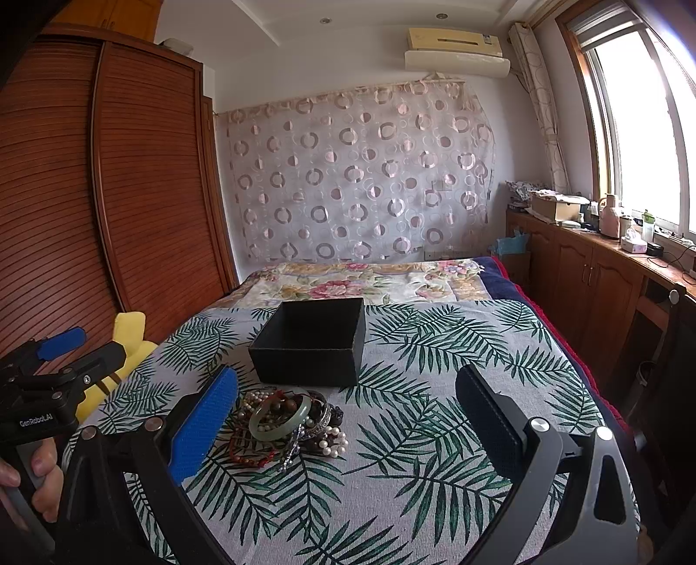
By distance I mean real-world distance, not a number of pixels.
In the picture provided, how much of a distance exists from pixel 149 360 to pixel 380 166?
2021 mm

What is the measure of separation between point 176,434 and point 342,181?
2.186m

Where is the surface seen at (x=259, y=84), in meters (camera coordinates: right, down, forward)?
(-0.781, -1.858, 1.751)

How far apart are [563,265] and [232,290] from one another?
193.4 centimetres

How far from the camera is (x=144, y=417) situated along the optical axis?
10.12 inches

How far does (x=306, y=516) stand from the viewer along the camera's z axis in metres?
0.159

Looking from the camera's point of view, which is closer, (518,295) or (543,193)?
(518,295)

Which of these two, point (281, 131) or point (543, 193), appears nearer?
point (543, 193)

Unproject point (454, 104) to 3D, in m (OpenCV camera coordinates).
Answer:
(0.863, -1.506, 1.624)

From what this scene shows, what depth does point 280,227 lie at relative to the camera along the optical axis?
7.365ft

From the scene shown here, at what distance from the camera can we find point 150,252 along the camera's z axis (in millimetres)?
893

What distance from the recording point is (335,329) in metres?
0.397

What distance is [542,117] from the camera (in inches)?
50.01

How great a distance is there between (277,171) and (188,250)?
1234 millimetres

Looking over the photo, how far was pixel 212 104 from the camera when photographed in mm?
1798

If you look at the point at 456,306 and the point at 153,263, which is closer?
the point at 456,306

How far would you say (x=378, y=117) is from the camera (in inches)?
70.03
